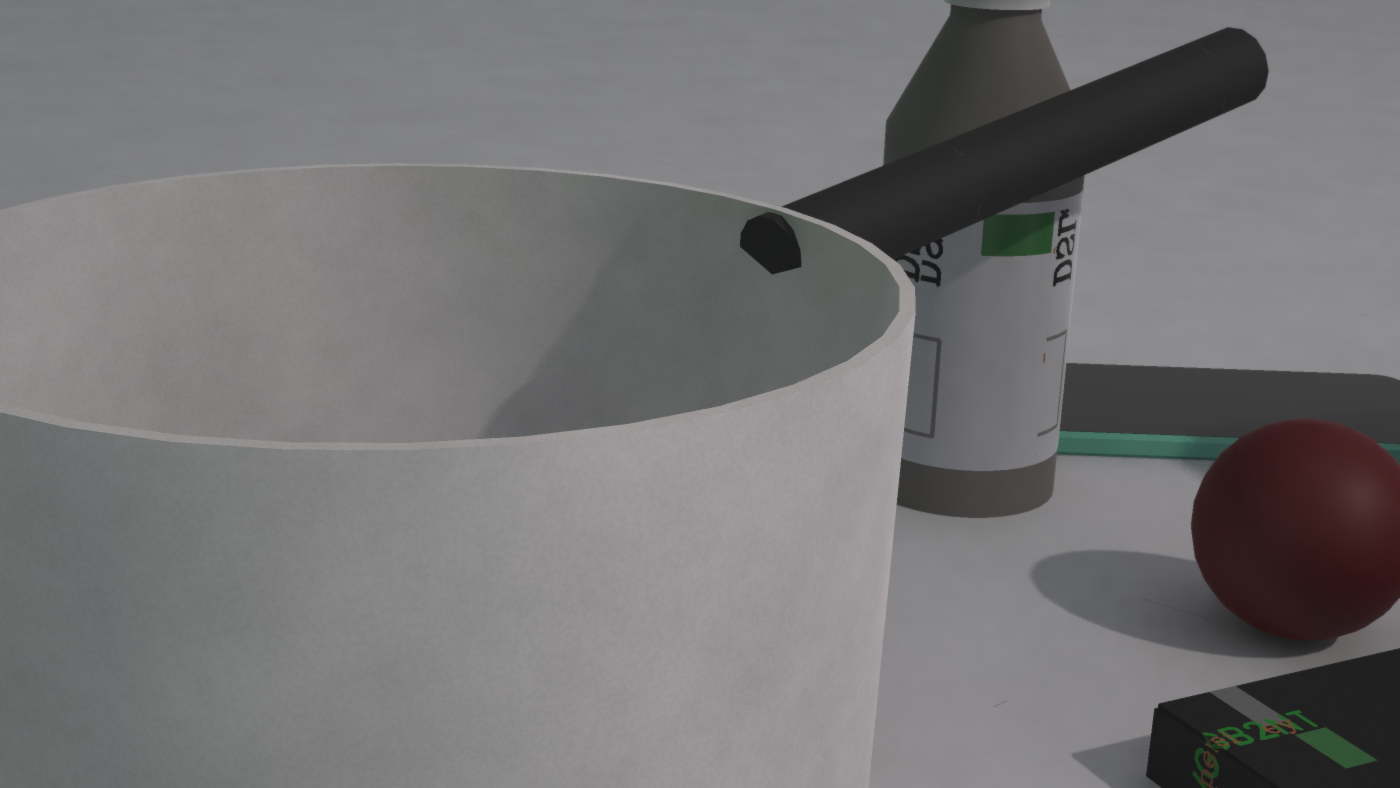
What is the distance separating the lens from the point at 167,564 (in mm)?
279

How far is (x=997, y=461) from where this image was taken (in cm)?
55.0

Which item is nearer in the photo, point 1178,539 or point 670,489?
point 670,489

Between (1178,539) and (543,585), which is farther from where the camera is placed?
(1178,539)

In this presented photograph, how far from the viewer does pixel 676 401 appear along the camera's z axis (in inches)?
17.97

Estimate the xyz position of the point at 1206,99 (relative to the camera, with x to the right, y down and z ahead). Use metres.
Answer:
(0.134, -0.078, 0.496)

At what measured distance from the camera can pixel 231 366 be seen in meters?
0.453

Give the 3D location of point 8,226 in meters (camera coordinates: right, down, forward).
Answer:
(-0.148, -0.036, 0.399)

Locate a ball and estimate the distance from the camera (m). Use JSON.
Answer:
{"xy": [1301, 529], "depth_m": 0.454}

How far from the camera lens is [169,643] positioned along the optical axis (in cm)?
28.4

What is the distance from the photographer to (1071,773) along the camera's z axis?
0.416 meters

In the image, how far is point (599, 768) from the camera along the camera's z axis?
30.0 centimetres

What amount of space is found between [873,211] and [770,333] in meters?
0.037

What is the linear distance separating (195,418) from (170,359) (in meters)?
0.017

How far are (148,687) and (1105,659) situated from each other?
0.859 ft

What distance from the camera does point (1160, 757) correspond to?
1.346 feet

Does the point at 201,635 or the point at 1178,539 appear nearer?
the point at 201,635

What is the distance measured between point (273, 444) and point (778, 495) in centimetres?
8.3
